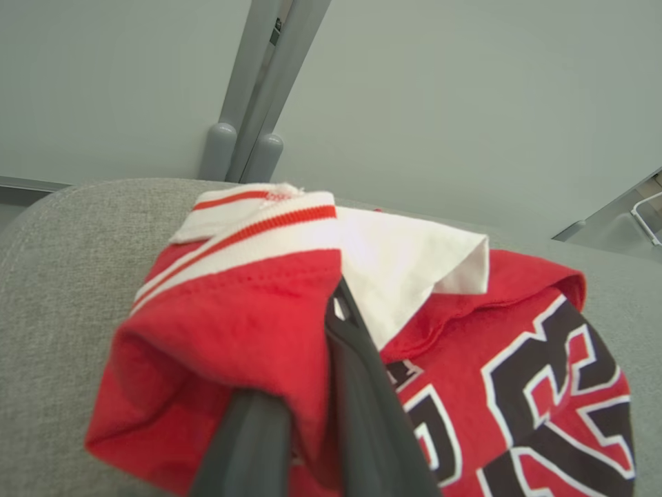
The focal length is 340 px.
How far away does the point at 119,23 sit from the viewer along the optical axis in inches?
12.97

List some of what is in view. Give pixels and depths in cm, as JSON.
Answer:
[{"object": "red jersey", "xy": [480, 358], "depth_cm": 13.2}, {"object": "seat", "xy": [34, 290], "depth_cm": 14.9}]

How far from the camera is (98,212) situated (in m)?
0.188

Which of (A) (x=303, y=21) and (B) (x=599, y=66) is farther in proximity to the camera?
(B) (x=599, y=66)

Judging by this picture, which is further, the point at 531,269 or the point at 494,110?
the point at 494,110

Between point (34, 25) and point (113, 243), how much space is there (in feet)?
1.049

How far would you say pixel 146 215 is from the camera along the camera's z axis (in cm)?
19.2

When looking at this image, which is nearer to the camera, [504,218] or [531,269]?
[531,269]

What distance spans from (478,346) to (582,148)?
786 millimetres

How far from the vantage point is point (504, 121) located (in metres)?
0.605

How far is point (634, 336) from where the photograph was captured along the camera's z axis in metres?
0.368

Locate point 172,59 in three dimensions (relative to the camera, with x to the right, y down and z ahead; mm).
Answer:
(-184, -221, 374)

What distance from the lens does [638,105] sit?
65.8 centimetres

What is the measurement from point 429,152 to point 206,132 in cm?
38.2

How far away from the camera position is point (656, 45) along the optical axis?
0.548 metres

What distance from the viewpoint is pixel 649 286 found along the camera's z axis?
1.670ft

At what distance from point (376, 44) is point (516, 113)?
1.007 ft

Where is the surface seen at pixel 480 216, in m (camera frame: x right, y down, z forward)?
(0.356, -0.076, 0.839)
